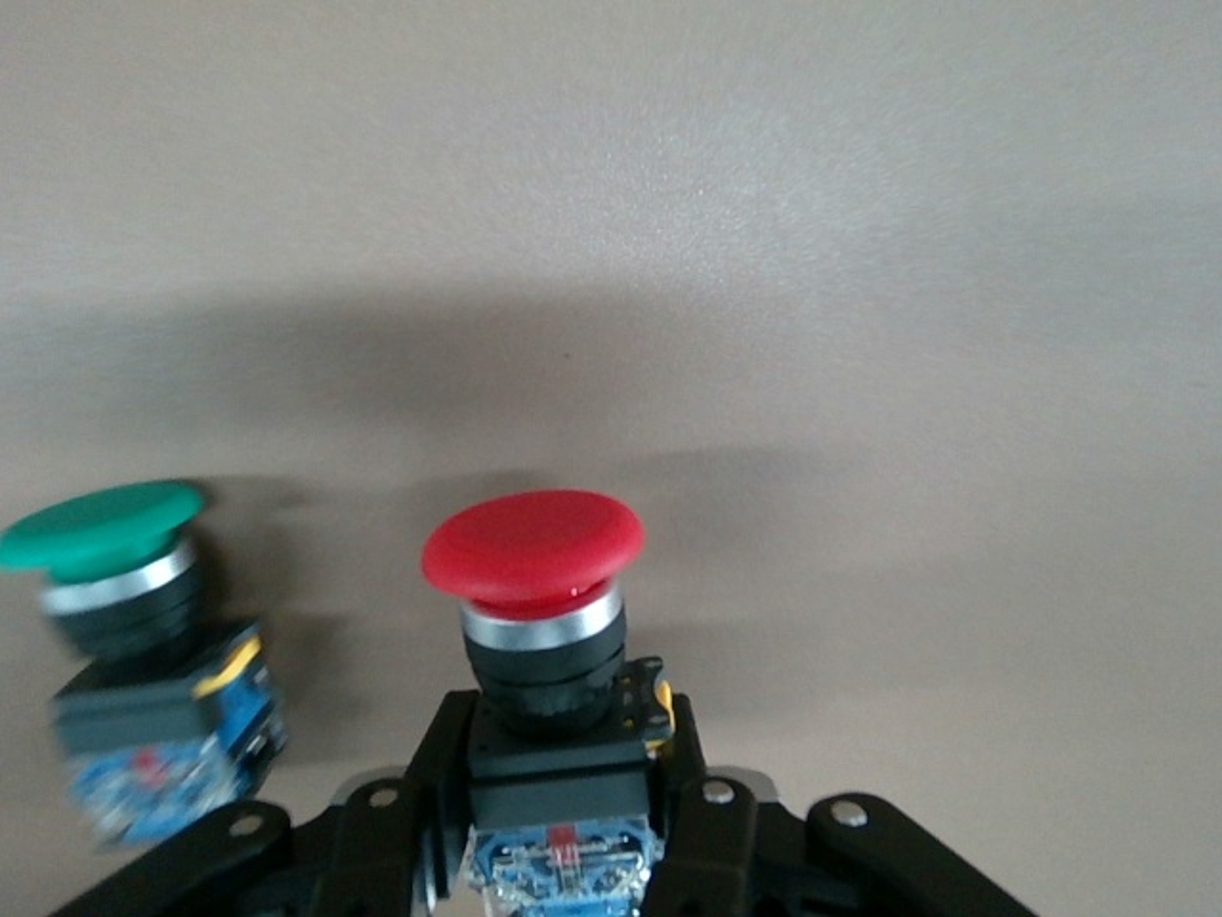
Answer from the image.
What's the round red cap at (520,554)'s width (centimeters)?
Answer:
4.0 centimeters.
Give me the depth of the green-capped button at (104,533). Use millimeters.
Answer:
158 millimeters.
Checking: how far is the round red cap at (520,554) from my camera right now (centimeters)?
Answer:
12.5 centimeters.
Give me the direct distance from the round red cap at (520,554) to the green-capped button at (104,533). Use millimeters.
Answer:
99 millimeters.
